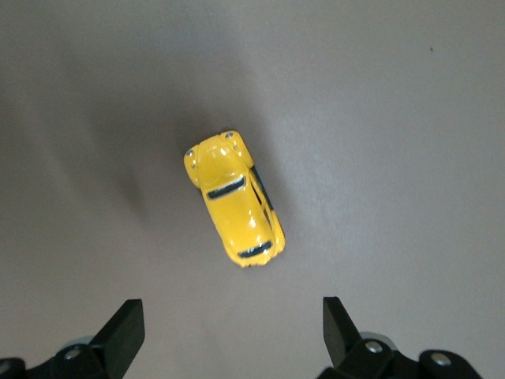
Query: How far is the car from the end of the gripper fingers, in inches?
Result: Estimated at 2.5 inches.
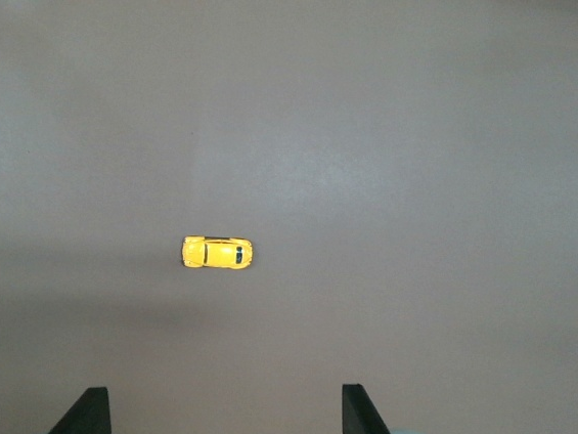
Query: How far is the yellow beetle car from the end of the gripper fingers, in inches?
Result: Estimated at 16.5 inches.
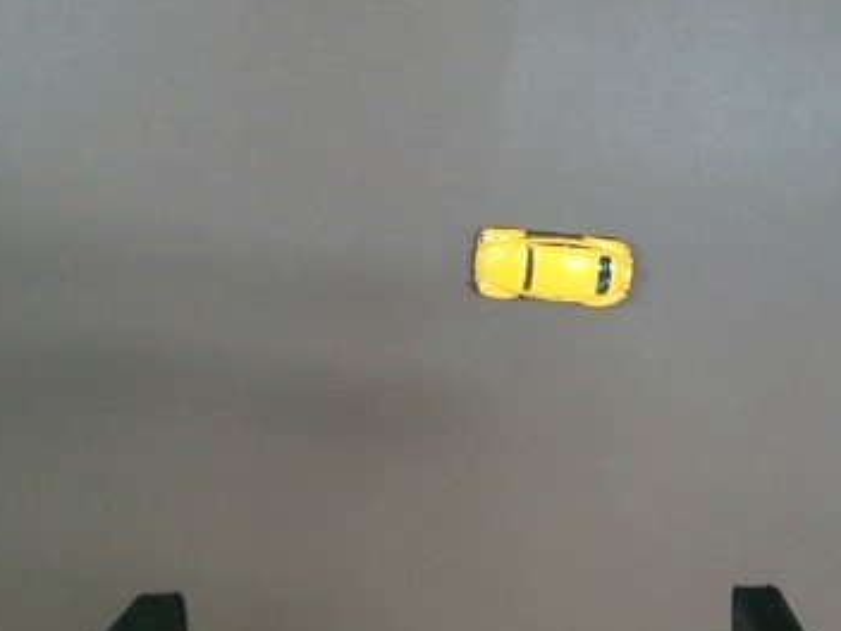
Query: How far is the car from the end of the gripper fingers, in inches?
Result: Estimated at 17.3 inches.
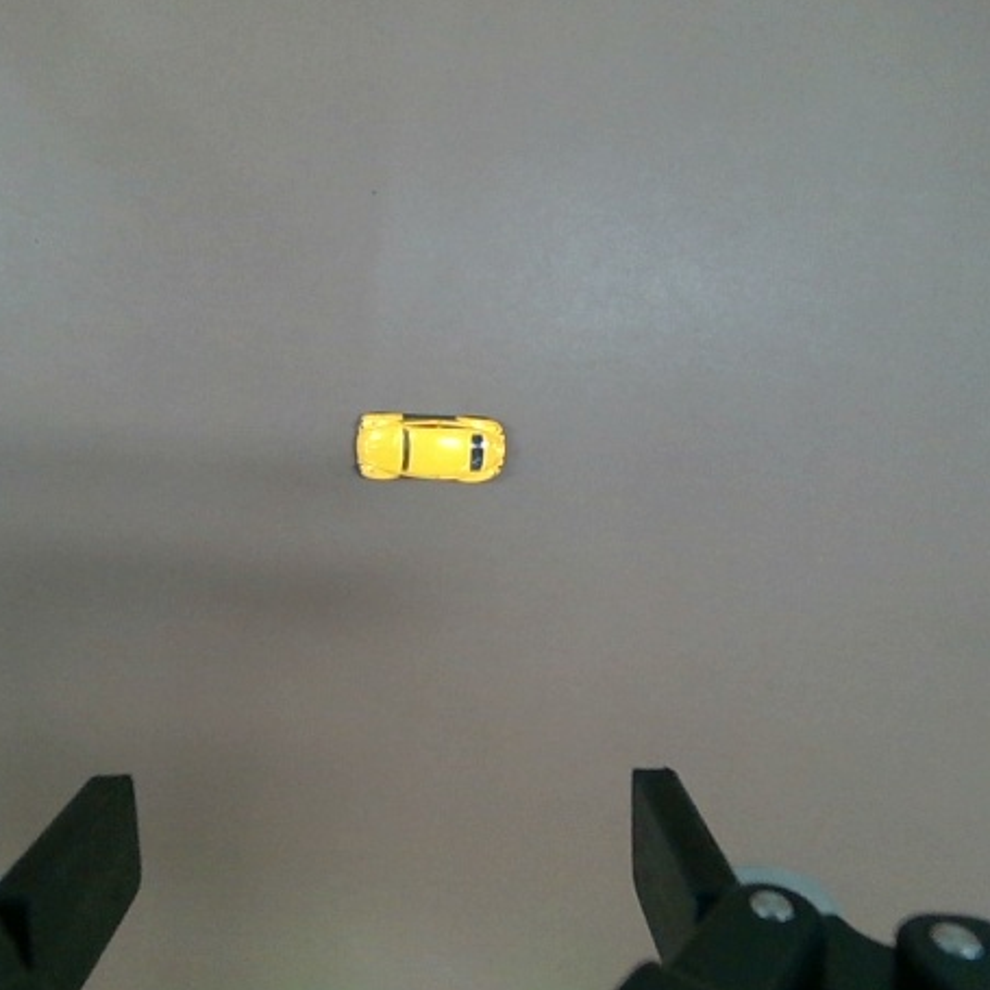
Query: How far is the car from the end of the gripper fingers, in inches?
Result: Estimated at 16.7 inches.
